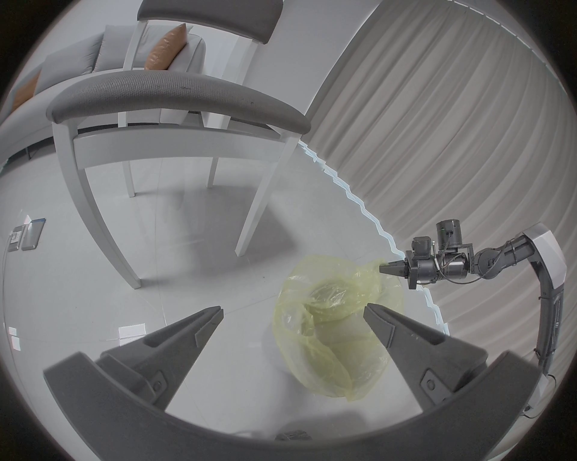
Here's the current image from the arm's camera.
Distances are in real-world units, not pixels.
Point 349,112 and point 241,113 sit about 169.1 cm from each other.
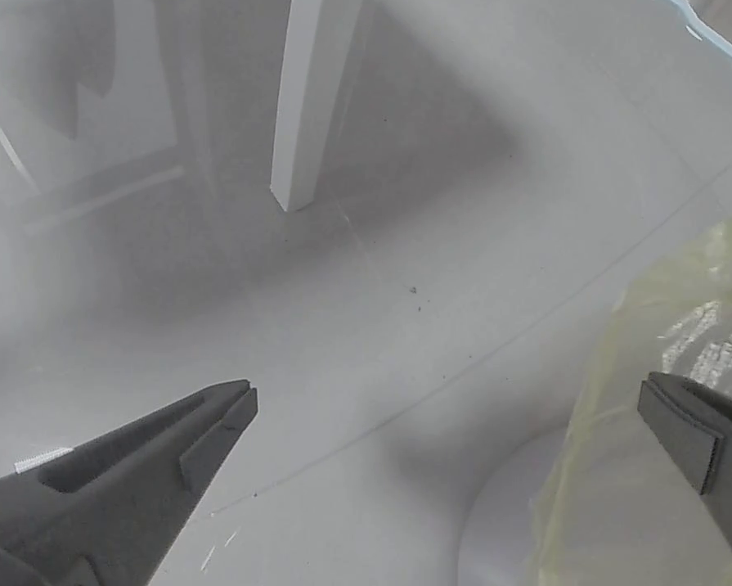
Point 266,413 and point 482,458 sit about 14.5 cm from each other.
